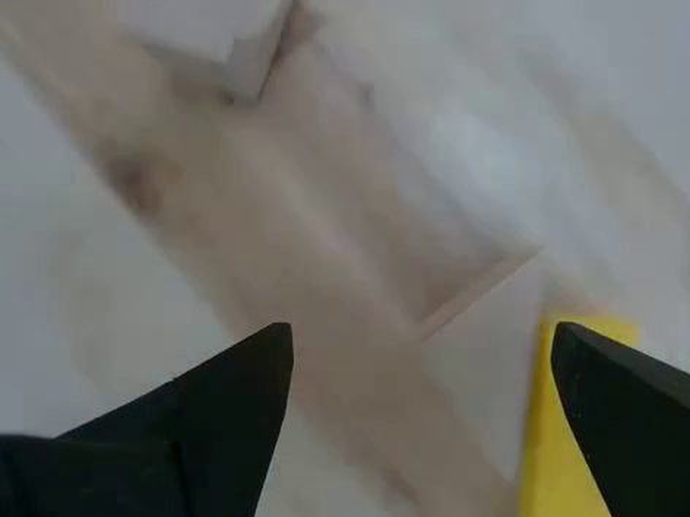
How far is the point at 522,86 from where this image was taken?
13.7cm

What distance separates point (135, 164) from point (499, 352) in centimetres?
12.3

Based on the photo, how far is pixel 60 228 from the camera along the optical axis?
150 mm

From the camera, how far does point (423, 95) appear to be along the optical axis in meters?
0.139

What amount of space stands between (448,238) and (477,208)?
0.041ft

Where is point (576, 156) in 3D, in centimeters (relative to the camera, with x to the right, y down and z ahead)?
(6.9, -3.0, 13.6)

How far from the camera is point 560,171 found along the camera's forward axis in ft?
0.446

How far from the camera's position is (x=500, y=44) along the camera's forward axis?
0.137m

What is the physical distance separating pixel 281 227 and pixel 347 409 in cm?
5.8

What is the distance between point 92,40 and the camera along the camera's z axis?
14.8 cm

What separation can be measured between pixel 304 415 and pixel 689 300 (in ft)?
0.393

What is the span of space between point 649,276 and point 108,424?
0.141m

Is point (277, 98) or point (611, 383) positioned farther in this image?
point (277, 98)

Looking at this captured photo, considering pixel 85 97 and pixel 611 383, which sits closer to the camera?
pixel 611 383

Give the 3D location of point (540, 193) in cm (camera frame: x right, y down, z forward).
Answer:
(5.8, -1.9, 13.7)

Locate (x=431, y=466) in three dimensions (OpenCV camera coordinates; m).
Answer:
(0.026, 0.063, 0.140)

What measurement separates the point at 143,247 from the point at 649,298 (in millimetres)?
152

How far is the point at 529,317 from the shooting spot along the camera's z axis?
137 mm

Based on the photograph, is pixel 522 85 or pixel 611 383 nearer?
pixel 611 383

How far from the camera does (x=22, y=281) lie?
0.151m

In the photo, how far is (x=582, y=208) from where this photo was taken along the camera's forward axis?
136 mm
